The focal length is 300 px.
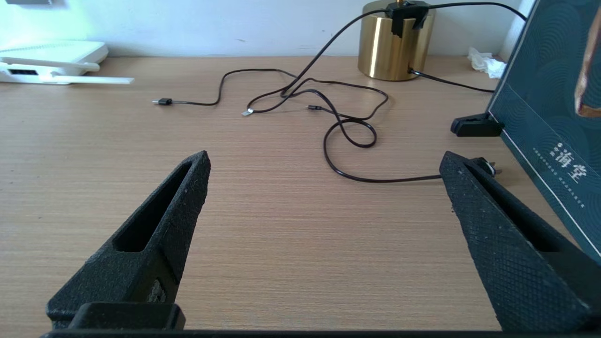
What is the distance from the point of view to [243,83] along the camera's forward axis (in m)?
0.52

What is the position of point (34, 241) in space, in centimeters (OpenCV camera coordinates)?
(-25.9, 7.0, 28.5)

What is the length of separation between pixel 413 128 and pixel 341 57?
0.835 feet

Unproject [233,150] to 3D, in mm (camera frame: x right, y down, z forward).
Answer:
(-89, -24, 382)

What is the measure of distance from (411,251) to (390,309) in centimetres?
6.0

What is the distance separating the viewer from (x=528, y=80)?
34.2cm

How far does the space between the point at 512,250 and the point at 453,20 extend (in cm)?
58.5

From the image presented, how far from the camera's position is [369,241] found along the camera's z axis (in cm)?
27.8

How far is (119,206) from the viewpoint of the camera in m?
0.32

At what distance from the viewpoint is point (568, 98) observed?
28.6cm

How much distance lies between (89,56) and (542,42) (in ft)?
2.25

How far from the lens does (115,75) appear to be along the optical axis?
21.61 inches

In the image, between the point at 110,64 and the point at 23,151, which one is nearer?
the point at 23,151

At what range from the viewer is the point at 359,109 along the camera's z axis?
44.8cm

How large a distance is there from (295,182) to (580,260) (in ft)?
0.92

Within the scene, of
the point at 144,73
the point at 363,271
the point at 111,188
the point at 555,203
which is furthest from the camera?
the point at 144,73

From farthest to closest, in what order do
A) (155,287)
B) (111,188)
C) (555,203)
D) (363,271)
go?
(111,188), (555,203), (363,271), (155,287)

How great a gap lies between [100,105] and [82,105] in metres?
0.03

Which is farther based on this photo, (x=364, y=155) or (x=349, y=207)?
(x=364, y=155)

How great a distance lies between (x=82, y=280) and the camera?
0.06m

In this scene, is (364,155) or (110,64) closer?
(364,155)

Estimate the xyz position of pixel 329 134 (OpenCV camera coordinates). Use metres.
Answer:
(0.034, -0.047, 0.402)

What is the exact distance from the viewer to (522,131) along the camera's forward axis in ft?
1.16
